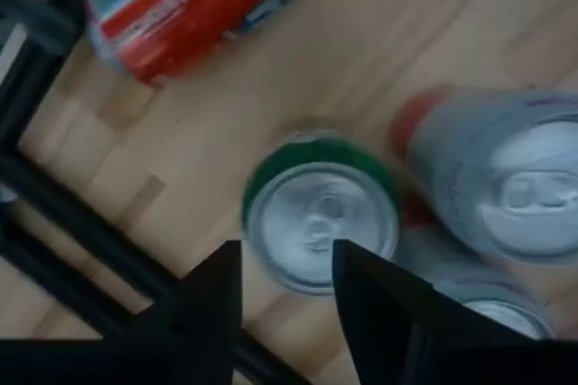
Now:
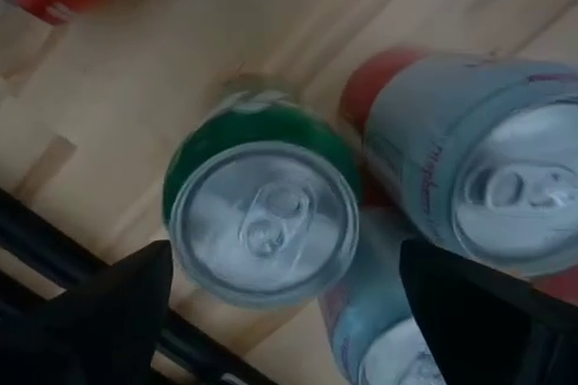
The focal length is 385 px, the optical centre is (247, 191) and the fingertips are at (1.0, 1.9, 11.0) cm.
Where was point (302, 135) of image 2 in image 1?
[346, 157]
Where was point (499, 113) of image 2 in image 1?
[505, 132]
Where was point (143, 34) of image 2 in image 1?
[222, 92]
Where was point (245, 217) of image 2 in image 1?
[305, 219]
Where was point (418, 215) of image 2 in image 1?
[449, 218]
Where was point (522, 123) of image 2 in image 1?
[527, 139]
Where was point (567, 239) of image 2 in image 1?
out of view
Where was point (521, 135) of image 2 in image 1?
[527, 148]
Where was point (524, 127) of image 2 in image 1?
[528, 141]
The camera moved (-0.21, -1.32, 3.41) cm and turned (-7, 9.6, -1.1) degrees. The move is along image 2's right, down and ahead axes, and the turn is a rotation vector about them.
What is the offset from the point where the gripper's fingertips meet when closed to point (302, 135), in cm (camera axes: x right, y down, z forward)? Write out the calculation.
In image 1: (346, 157)
Lens distortion: small
Corrected for the turn = (346, 157) rotated by (7, -9.6, 1.1) degrees = (282, 112)
Disparity in y = 112 - 135 = -23 px
Pixels from centre = 112 - 191 = -79 px
Depth = (focal length × move down - pixels from centre × move ahead) / disparity = (385 × (-1.32) - (-79) × 3.41) / (-23) = (-508.2 - (-269.39)) / (-23) = -238.81 / (-23) = 10.4 cm
Right of the camera = (x - centre x) × depth / focal length = (302 - 247) × 10.4 / 385 = 1.5 cm
Down from the camera = (y - centre y) × depth / focal length = (135 - 191) × 10.4 / 385 = -1.5 cm
From the fingertips = (right, down, depth) - fingertips = (1.5, -1.5, 10.4) - (1.0, 1.9, 11.0) = (0.5, -3.4, -0.6) cm
Between the fingers? no
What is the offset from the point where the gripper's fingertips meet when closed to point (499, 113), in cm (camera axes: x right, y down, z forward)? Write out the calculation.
In image 1: (505, 132)
Lens distortion: small
Corrected for the turn = (505, 132) rotated by (7, -9.6, 1.1) degrees = (426, 94)
Disparity in x = 426 - 499 = -73 px
Pixels from centre = 426 - 247 = 179 px
Depth = (focal length × move right - pixels from centre × move ahead) / disparity = (385 × (-0.21) - 179 × 3.41) / (-73) = (-80.85 - 610.39) / (-73) = -691.24 / (-73) = 9.5 cm
Right of the camera = (x - centre x) × depth / focal length = (499 - 247) × 9.5 / 385 = 6.2 cm
Down from the camera = (y - centre y) × depth / focal length = (113 - 191) × 9.5 / 385 = -1.9 cm
From the fingertips = (right, down, depth) - fingertips = (6.2, -1.9, 9.5) - (1.0, 1.9, 11.0) = (5.2, -3.8, -1.5) cm
Between the fingers? no
